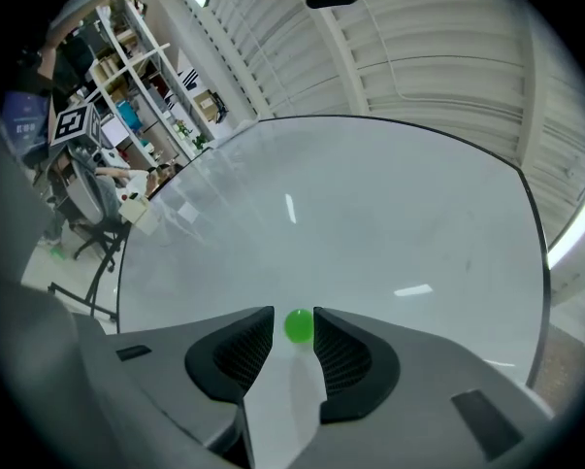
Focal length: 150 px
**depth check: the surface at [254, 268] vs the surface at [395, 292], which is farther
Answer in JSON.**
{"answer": "surface at [254, 268]"}

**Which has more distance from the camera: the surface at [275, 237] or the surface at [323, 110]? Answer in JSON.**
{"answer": "surface at [323, 110]"}

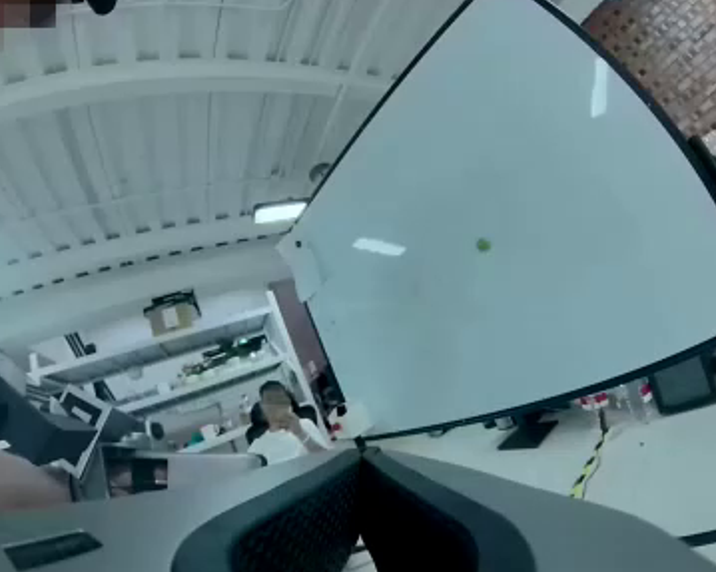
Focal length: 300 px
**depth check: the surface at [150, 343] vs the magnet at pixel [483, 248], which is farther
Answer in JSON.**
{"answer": "surface at [150, 343]"}

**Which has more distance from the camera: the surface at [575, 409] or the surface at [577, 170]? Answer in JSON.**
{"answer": "surface at [575, 409]"}

